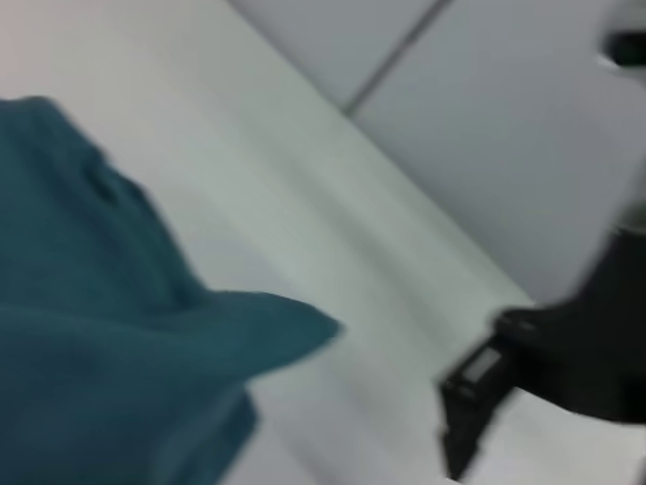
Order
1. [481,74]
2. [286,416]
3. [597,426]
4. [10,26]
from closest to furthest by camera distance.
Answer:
[286,416] → [10,26] → [597,426] → [481,74]

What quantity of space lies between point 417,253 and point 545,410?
0.153m

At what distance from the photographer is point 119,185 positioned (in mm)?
324

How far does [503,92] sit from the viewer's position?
2.517ft

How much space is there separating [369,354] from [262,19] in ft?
1.523

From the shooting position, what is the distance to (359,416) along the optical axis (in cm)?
43.0

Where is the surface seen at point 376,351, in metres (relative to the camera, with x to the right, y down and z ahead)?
(0.032, 0.065, 0.495)

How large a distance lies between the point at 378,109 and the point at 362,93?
23 millimetres

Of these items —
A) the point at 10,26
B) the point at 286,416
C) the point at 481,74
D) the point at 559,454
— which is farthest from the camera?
the point at 481,74

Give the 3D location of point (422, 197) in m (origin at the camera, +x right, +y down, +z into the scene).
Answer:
(0.096, -0.043, 0.799)

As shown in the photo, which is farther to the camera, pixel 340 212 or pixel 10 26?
pixel 340 212

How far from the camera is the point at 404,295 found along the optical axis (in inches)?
23.17

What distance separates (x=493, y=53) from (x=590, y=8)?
89 mm

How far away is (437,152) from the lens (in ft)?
2.636

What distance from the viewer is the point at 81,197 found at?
30.7 centimetres

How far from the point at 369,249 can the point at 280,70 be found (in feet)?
0.834

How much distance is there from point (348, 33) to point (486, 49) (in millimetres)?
136

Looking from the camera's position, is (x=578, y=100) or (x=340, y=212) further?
(x=578, y=100)

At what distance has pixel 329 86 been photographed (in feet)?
2.714

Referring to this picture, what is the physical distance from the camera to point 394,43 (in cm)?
79.6

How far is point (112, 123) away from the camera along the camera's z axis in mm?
478

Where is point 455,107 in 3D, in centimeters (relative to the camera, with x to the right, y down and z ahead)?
(12.5, -12.8, 78.7)
